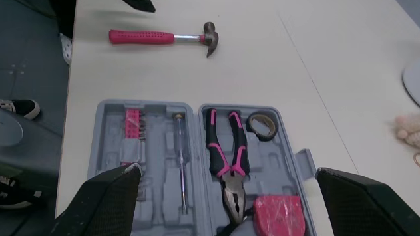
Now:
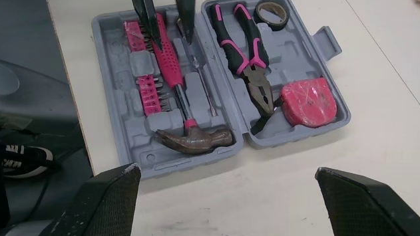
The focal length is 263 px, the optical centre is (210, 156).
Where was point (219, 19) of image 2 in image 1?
[212, 123]
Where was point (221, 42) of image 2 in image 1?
[208, 144]
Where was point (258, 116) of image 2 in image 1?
[227, 223]
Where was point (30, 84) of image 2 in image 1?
[32, 138]
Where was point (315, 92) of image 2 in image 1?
[286, 210]
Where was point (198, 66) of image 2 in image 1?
[181, 162]
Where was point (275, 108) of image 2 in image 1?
[245, 218]
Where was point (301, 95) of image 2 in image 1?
[272, 210]
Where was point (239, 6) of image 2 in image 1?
[233, 114]
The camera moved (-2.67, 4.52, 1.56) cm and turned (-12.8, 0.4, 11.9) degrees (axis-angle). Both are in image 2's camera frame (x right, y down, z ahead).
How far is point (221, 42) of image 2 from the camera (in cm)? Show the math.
In image 1: (208, 144)
Lens distortion: small
With the camera's turn undone = (208, 144) rotated by (12.8, -0.4, -11.9) degrees = (197, 85)
Shift in y = 85 - 42 = 43 px
Pixels from centre = 85 - 156 = -71 px
Depth = (focal length · move down - pixels from centre · move ahead) / shift = (263 · 4.52 - (-71) · 1.56) / 43 = (1188.76 - (-110.76)) / 43 = 1299.52 / 43 = 30.2 cm
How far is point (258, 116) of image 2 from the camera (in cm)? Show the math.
In image 1: (227, 223)
Lens distortion: small
With the camera's turn undone = (227, 223) rotated by (12.8, -0.4, -11.9) degrees = (232, 159)
Shift in y = 159 - 116 = 43 px
Pixels from centre = 159 - 156 = 3 px
Depth = (focal length · move down - pixels from centre · move ahead) / shift = (263 · 4.52 - 3 · 1.56) / 43 = (1188.76 - 4.68) / 43 = 1184.08 / 43 = 27.5 cm
